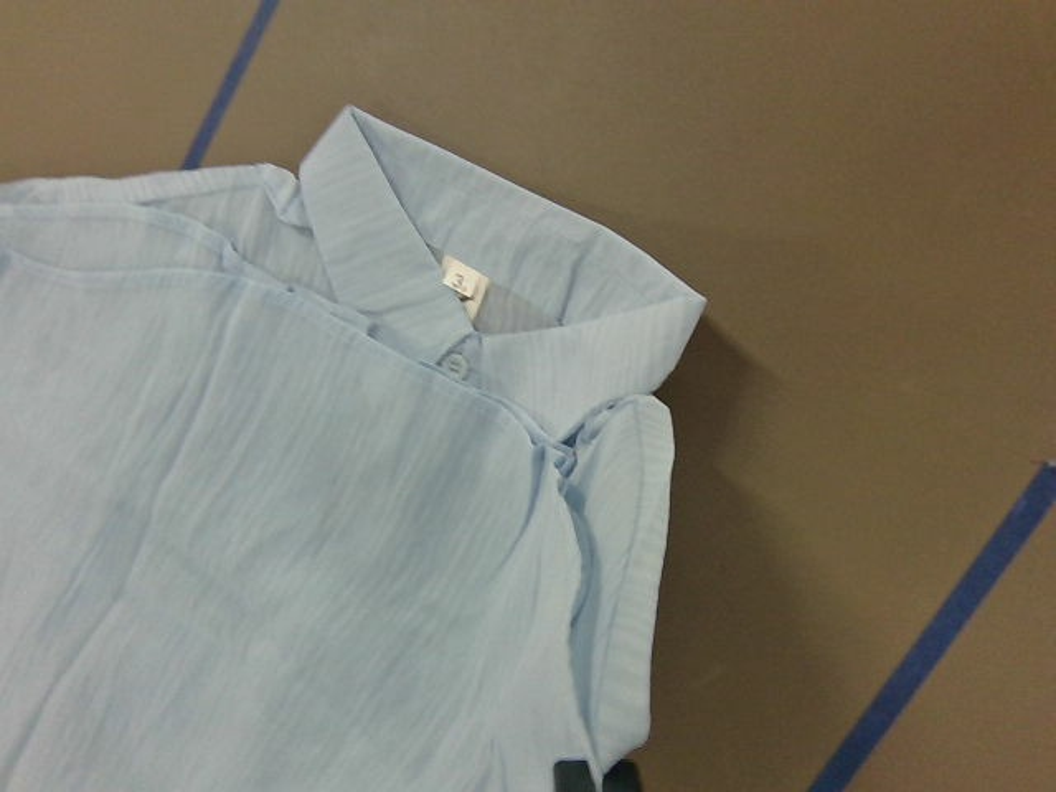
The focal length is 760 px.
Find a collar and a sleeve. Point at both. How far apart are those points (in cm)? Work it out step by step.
Collar: pixel (390, 198), depth ≈ 33.6 cm
Sleeve: pixel (617, 487), depth ≈ 24.7 cm
Offset across the image ≈ 14.7 cm
Depth offset = 33.6 − 24.7 = 8.9 cm
Straight-line distance = √(offset across the image² + depth offset²) = √(14.7² + 8.9²) = 17.2 cm
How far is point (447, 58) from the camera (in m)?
0.357
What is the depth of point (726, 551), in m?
0.301
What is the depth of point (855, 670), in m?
0.283
